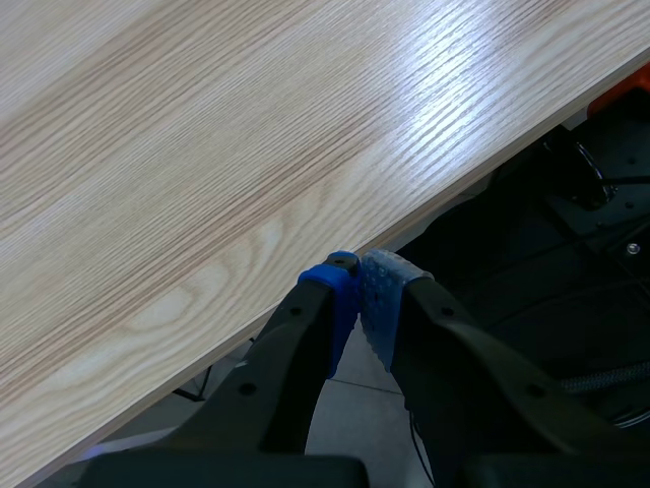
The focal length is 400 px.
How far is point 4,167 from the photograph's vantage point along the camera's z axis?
0.24 meters

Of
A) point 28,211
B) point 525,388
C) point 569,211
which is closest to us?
point 525,388

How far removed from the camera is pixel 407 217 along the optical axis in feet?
0.54

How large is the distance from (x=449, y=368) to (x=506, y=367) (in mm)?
13

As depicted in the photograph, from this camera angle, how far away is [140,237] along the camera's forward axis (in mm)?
197

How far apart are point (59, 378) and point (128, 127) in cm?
13.4

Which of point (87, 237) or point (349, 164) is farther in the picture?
point (87, 237)

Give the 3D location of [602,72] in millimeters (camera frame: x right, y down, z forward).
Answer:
(108, -71, 156)

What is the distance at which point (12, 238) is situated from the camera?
220 millimetres

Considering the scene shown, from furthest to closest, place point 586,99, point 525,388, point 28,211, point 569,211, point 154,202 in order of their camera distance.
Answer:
point 569,211
point 28,211
point 154,202
point 586,99
point 525,388

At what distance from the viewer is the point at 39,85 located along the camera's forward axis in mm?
249

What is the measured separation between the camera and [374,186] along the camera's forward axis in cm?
17.0

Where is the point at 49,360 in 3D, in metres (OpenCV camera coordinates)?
(-0.136, 0.052, 0.192)

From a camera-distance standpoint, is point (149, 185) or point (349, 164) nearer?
point (349, 164)

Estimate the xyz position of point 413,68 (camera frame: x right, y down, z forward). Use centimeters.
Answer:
(3.8, -8.3, 17.9)

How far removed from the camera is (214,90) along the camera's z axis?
208 mm

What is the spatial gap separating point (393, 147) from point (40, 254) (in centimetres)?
19.3

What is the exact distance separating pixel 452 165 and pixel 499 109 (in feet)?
0.10

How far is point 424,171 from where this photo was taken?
16.6 centimetres

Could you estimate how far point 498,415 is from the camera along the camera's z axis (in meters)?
0.06

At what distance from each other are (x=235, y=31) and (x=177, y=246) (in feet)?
0.40

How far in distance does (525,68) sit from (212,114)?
0.483ft
